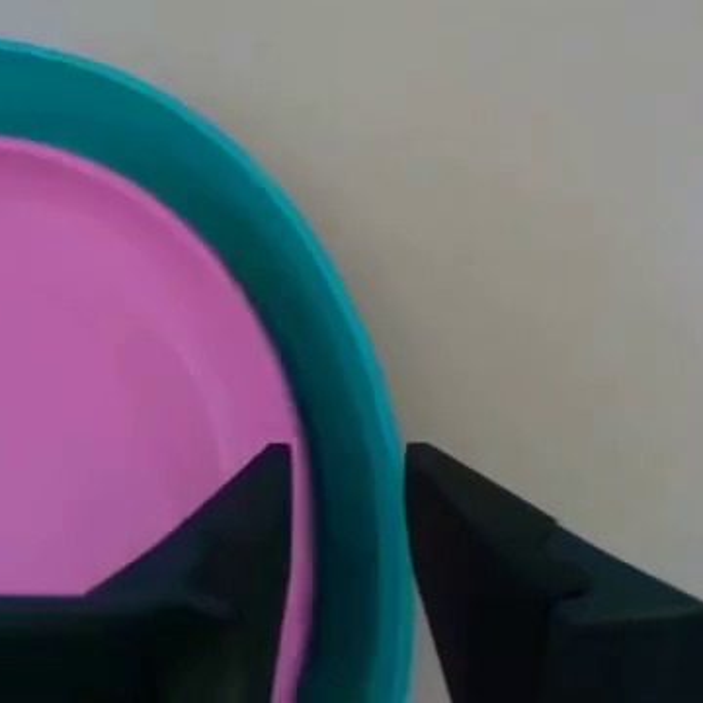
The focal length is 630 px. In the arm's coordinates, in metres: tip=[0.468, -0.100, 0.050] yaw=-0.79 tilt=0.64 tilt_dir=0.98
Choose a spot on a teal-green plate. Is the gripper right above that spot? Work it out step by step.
Teal-green plate: at (350, 393)
Spot straight below the gripper: (352, 479)
Gap right in the image: about 0.001 m
Gap up in the image: about 0.016 m
Image right, in the arm's axes = (cos(yaw), sin(yaw)) = (cos(-0.79), sin(-0.79)) = (0.704, -0.710)
Image up, in the arm's axes = (-sin(yaw), cos(yaw)) = (0.710, 0.704)
Move = gap right * image right + gap up * image up = 0.001 * (0.704, -0.710) + 0.016 * (0.710, 0.704) = (0.012, 0.011) m
New position = tip + move = (0.468, -0.100) + (0.012, 0.011) = (0.480, -0.089) m
Distance to move = sqrt(0.012^2 + 0.011^2) = 0.016 m
Lined up (within 0.02 m)? 0.016 < 0.02, so yes
